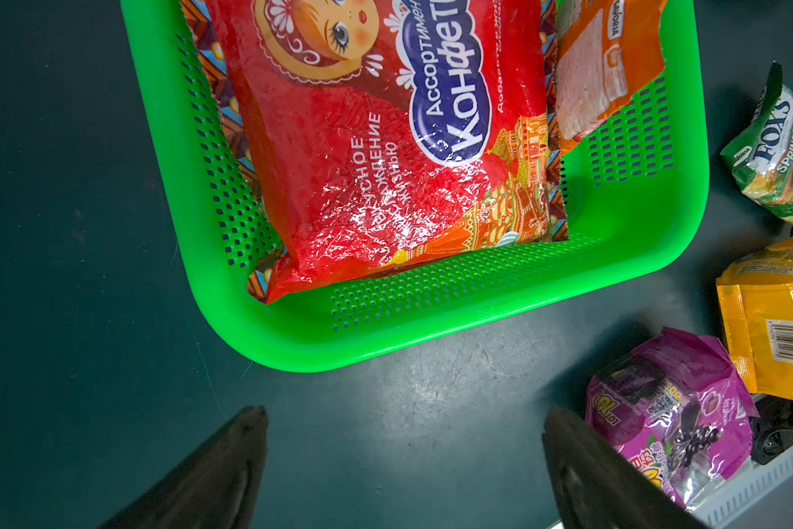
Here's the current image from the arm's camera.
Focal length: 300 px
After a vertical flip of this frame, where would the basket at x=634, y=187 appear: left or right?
right

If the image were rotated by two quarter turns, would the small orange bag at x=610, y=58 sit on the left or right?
left

